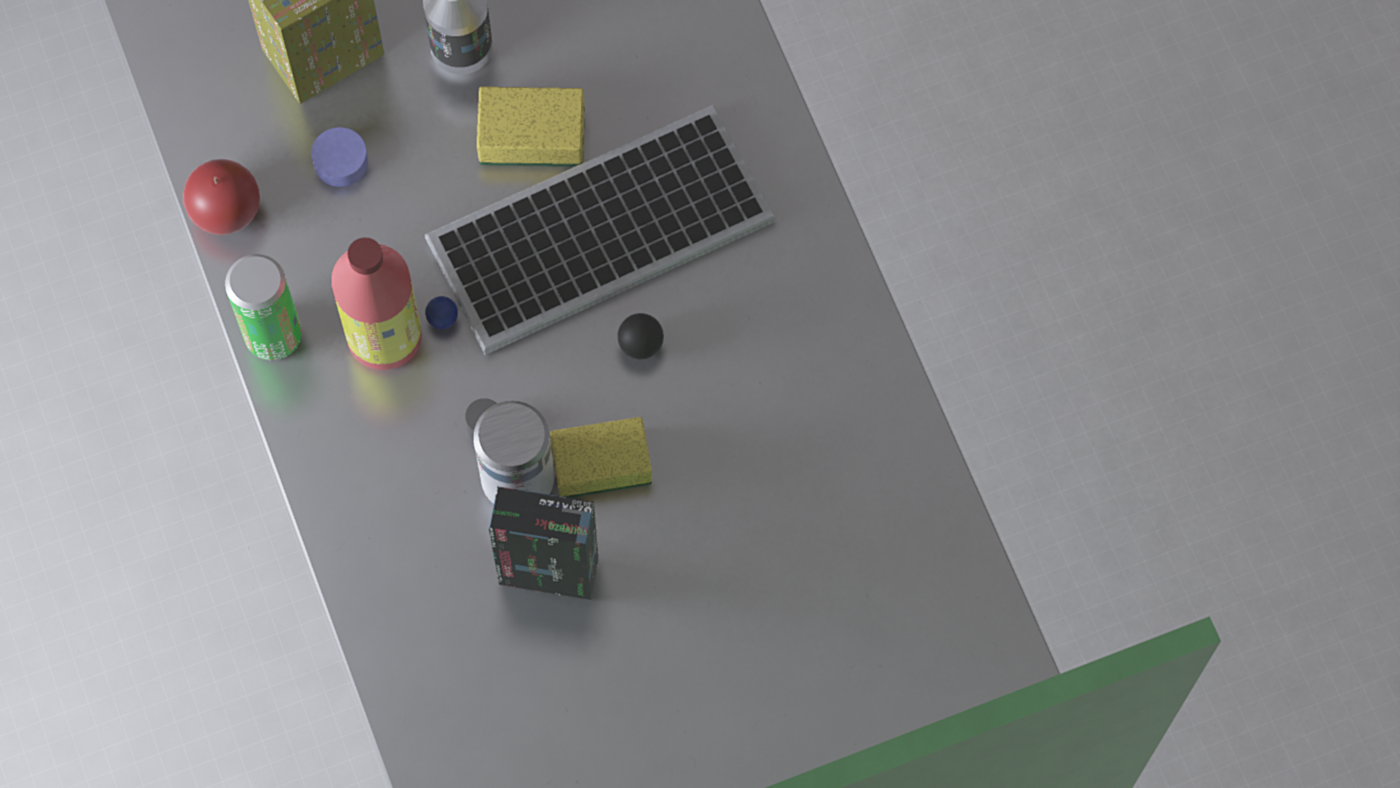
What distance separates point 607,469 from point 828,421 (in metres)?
0.212

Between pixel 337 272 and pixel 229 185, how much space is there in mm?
184

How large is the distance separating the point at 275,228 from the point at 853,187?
1086 mm

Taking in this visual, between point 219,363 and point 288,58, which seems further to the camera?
point 219,363

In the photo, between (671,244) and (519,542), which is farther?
(671,244)

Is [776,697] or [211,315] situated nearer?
[776,697]

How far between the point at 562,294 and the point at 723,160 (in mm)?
202

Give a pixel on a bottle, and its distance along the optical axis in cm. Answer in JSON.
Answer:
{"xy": [377, 304], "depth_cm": 273.7}

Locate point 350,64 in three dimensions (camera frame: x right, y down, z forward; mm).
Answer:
(-331, -312, 2956)

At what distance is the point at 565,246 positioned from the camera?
289.6 centimetres

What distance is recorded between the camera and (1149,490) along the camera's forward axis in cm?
369.5

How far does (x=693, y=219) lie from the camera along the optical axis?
2.907m

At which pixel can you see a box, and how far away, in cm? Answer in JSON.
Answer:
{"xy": [544, 542], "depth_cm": 265.5}

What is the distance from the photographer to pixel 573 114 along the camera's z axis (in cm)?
291.7

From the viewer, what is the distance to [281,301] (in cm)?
276.6

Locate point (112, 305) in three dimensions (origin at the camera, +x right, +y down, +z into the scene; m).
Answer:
(-0.710, -0.107, 3.768)

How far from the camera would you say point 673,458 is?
2843 millimetres

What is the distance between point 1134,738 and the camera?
249.3cm

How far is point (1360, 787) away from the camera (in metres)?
3.573
